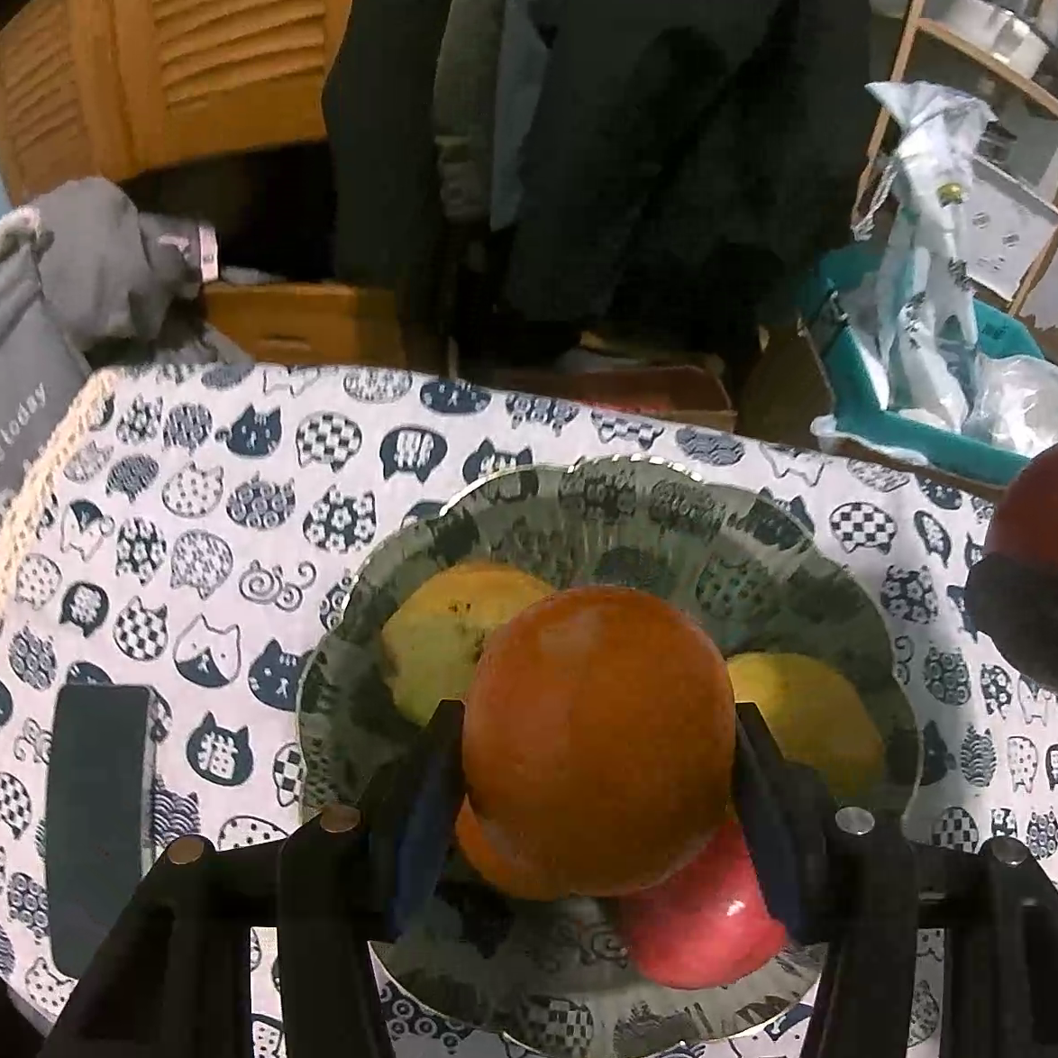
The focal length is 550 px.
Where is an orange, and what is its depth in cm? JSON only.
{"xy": [599, 698], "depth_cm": 9.0}
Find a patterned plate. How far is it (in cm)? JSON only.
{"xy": [544, 975], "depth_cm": 18.6}
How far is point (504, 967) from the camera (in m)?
0.186
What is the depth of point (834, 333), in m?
0.444
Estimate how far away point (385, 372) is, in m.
0.295
